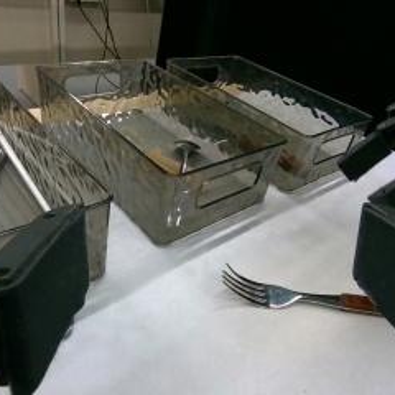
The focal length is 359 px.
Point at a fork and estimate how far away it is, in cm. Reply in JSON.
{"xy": [282, 295], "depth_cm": 29.0}
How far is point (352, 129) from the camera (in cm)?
44.0
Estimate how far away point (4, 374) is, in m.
0.07
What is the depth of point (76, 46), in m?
1.55
